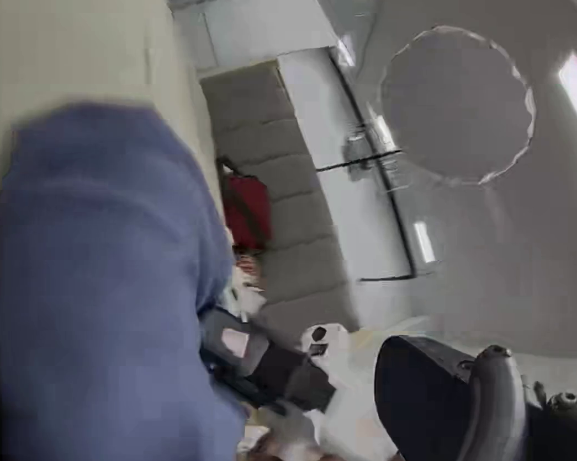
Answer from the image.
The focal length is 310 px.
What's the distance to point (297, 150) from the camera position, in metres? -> Point (297, 150) sits about 1.114 metres away.
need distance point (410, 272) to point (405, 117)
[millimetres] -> They're about 5197 millimetres apart.
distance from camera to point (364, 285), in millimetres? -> 6070 millimetres or so.
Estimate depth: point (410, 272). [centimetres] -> 613.6 centimetres, roughly.
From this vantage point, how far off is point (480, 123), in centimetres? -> Close to 139.1 centimetres.
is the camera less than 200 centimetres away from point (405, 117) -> yes
